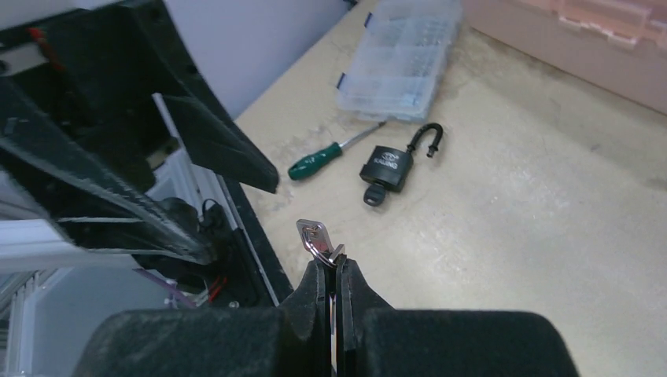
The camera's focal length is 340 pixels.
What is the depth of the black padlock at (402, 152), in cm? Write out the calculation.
Actual span ≈ 12.7 cm
Edges: (364, 195), (429, 123)
Span in pixels = √((429 − 364)² + (195 − 123)²) = 97 px
Depth = focal length × actual span ÷ span in pixels = 340 × 12.7 ÷ 97 = 44.5 cm
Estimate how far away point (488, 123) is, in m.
0.418
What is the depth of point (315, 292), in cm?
9.2
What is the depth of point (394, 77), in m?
0.462
